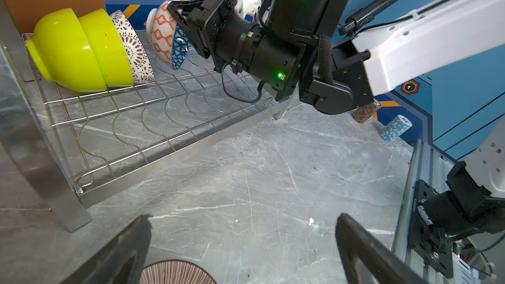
| the red-white patterned bowl near (141, 66) in-plane gripper correction (cm; count right and down as positive) | [-16.0, -1.8] |
| gripper lateral delta to the dish rack near (120, 134) (cm; use signs: + is right) | -19.7 |
| depth reading for the dish rack near (120, 134) (cm) | 30.5 |
